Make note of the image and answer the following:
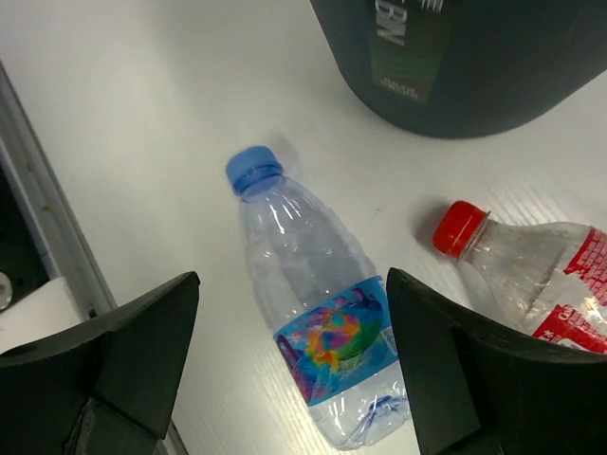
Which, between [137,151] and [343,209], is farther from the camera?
[137,151]

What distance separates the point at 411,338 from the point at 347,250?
0.111 meters

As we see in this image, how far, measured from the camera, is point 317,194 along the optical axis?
239 millimetres

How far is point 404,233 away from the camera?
0.225m

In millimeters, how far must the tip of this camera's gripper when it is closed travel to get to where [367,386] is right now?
59

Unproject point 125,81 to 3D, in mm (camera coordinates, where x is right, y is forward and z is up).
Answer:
(-135, 279, 112)

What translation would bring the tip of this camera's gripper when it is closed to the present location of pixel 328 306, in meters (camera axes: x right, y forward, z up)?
(0.016, 0.022, -0.016)

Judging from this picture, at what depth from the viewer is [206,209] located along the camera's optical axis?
256 mm

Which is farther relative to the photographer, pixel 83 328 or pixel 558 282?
pixel 558 282

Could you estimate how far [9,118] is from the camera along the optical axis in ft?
0.970

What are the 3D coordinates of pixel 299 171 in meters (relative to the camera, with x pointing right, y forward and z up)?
(-0.004, 0.243, 0.038)

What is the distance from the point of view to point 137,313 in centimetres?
9.9

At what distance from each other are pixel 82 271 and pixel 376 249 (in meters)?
0.214

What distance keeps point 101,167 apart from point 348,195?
18.7 centimetres

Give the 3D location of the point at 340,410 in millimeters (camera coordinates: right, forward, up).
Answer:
(15, 161, -78)

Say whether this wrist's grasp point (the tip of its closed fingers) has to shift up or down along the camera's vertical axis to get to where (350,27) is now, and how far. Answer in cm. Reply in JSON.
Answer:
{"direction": "up", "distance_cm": 9.5}

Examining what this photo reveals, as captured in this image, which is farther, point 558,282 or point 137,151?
point 137,151

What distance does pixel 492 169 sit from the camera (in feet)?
0.707

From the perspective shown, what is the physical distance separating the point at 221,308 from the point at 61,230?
14.2cm

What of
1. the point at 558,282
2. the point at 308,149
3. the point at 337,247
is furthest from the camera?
the point at 308,149

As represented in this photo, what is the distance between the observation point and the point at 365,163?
23.3 cm

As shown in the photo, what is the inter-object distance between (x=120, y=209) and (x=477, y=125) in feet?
0.791

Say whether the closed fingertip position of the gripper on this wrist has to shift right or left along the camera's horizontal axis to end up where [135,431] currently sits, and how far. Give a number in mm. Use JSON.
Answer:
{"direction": "left", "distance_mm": 38}

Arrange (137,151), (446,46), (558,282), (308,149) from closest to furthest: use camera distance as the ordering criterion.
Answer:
(446,46) < (558,282) < (308,149) < (137,151)

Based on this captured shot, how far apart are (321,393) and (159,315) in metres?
0.086

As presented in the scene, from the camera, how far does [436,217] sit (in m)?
0.221

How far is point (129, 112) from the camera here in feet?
0.906
